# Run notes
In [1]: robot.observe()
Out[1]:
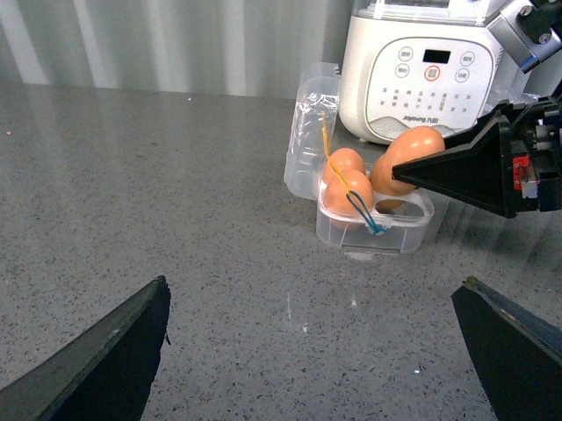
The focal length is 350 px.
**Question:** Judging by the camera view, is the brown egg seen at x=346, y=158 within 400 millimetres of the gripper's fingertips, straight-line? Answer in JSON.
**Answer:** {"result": true}

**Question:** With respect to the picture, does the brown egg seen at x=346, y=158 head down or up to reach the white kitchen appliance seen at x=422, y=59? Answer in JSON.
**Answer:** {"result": "up"}

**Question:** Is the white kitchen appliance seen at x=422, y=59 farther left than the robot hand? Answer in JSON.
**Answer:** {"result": false}

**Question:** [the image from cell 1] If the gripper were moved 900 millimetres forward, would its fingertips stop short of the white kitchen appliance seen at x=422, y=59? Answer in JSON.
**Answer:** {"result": false}

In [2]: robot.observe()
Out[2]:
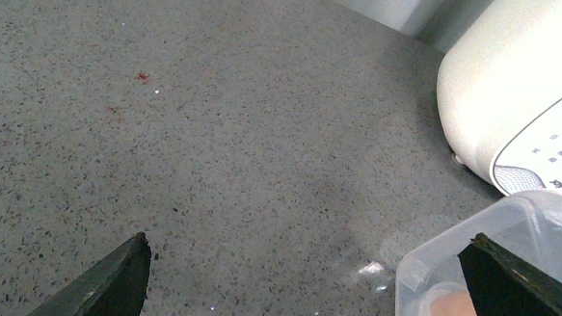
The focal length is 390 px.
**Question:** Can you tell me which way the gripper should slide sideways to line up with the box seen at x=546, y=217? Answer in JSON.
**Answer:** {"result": "right"}

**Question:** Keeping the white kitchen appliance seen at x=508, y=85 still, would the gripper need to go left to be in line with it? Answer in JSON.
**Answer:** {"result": false}

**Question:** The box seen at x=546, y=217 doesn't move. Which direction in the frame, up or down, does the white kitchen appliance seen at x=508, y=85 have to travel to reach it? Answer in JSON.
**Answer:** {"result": "down"}

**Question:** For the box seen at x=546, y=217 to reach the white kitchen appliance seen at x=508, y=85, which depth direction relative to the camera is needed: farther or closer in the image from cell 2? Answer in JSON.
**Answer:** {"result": "farther"}

